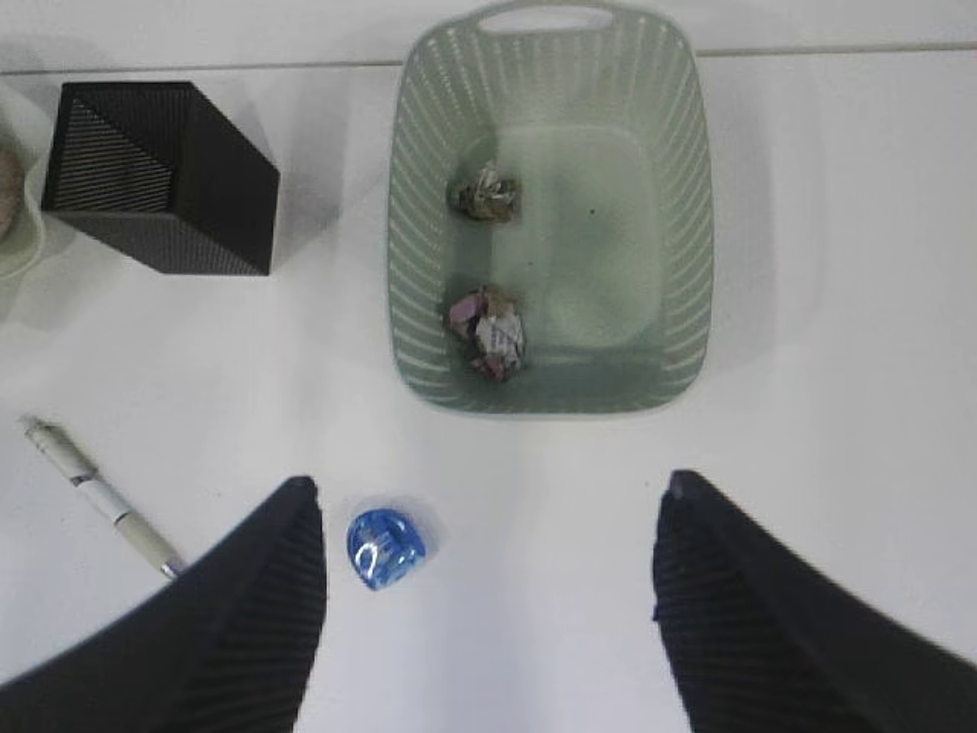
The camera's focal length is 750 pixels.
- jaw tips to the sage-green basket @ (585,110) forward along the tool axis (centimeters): 36.6
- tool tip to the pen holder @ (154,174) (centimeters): 42.1
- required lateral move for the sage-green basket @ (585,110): right
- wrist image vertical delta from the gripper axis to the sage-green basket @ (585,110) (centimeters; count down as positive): -1.0
